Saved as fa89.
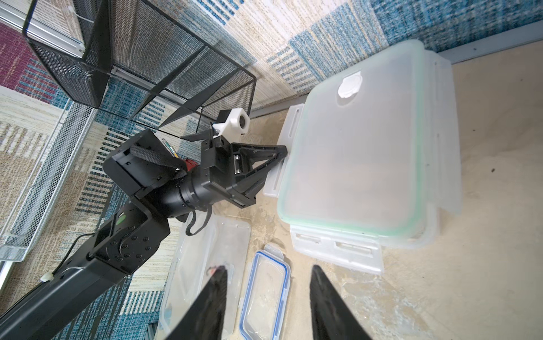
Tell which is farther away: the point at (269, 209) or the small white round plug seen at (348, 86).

The point at (269, 209) is further.

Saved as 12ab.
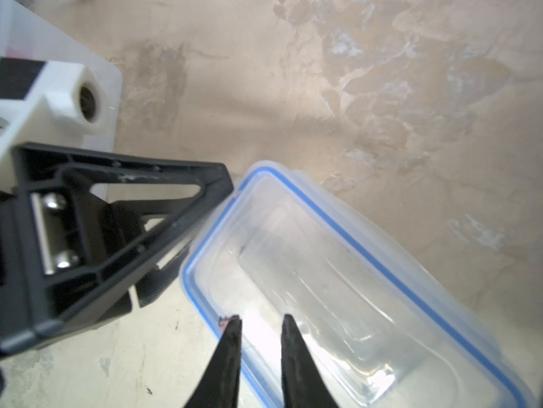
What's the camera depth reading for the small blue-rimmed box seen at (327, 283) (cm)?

Around 15.2 cm.

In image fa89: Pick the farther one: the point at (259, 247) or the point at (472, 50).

It's the point at (259, 247).

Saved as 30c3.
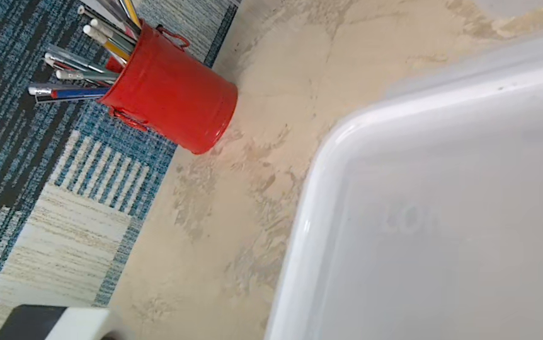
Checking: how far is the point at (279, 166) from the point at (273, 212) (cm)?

Roughly 4.3 cm in a straight line.

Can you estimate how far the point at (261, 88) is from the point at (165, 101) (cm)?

The distance is about 10.2 cm.

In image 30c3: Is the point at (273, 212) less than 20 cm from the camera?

no

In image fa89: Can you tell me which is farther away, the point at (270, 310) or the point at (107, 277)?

The point at (270, 310), by depth.

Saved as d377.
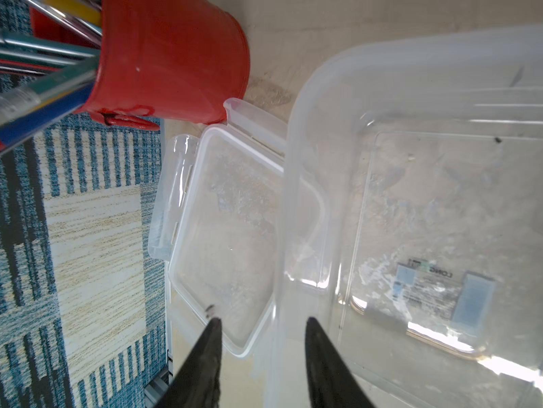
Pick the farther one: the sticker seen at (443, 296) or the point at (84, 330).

The point at (84, 330), I'd say.

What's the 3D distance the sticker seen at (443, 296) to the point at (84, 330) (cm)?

41.2 cm or so.

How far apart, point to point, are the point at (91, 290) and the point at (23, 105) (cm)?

29.5 cm

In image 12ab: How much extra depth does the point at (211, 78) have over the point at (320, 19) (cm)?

Depth difference is 3.3 cm.

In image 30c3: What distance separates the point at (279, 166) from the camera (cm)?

40.1 cm or so.

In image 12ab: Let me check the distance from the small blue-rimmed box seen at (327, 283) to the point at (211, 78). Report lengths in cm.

Approximately 18.3 cm.

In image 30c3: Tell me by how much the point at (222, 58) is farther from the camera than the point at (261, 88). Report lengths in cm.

Roughly 13.7 cm.

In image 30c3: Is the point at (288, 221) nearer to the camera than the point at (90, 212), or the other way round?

The point at (288, 221) is the nearer one.

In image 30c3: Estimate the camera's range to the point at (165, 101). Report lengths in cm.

The point at (165, 101) sits about 48.6 cm away.

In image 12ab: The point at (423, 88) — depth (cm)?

14.3 cm from the camera.

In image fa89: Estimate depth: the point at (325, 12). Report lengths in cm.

Maybe 26.6 cm.

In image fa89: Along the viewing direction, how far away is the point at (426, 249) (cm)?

The depth is 19.6 cm.

